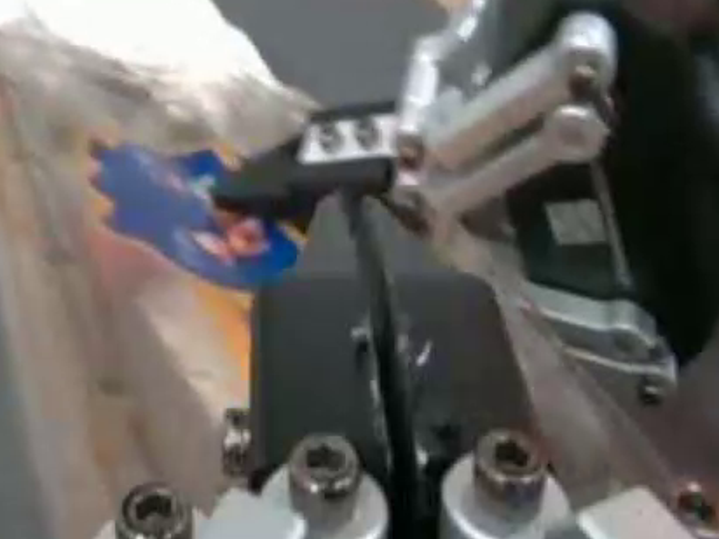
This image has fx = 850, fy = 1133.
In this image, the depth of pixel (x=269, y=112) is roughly 31.2 cm.
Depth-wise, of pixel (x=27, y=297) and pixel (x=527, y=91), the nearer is pixel (x=527, y=91).
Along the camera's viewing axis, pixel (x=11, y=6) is 30.2 cm out.
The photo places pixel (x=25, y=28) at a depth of 29.2 cm.
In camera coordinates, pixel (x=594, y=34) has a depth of 14.8 cm.
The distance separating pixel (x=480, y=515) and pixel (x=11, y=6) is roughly 27.1 cm.
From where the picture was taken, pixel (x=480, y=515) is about 9.0 cm away.
